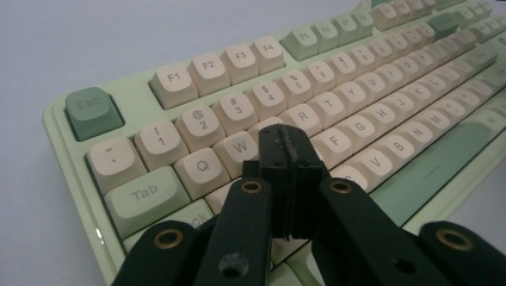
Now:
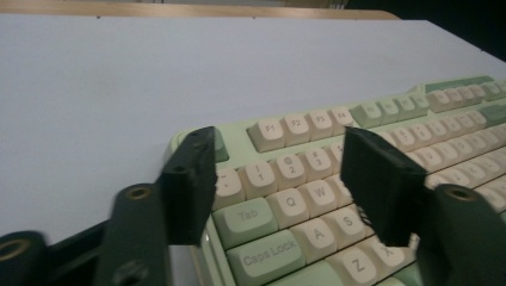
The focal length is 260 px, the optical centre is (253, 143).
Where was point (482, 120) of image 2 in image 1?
[431, 33]
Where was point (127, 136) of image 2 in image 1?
[3, 114]
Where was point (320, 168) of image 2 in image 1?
[240, 117]
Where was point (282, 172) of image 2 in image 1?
[190, 130]
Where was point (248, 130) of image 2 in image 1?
[150, 83]
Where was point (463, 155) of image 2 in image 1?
[409, 76]
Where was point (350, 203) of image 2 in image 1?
hidden
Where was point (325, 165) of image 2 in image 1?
[246, 112]
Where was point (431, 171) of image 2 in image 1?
[374, 99]
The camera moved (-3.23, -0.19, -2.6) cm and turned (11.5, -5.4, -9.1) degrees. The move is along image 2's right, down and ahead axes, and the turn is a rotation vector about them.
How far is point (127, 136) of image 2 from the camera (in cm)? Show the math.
Same point in image 1: (3, 114)
Lens distortion: small
Without the rotation = (3, 114) rotated by (-11.5, 5.4, 9.1) degrees = (53, 133)
Disparity in x = 53 - 127 = -74 px
Pixels from centre = 53 - 253 = -200 px
Depth = (focal length × move right - pixels from centre × move ahead) / disparity = (260 × (-3.23) - (-200) × (-2.6)) / (-74) = (-839.8 - 520) / (-74) = -1359.8 / (-74) = 18.4 cm
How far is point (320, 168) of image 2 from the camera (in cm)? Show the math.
Same point in image 1: (240, 117)
Lens distortion: small
Without the rotation = (240, 117) rotated by (-11.5, 5.4, 9.1) degrees = (265, 169)
Disparity in x = 265 - 320 = -55 px
Pixels from centre = 265 - 253 = 12 px
Depth = (focal length × move right - pixels from centre × move ahead) / disparity = (260 × (-3.23) - 12 × (-2.6)) / (-55) = (-839.8 - (-31.2)) / (-55) = -808.6 / (-55) = 14.7 cm
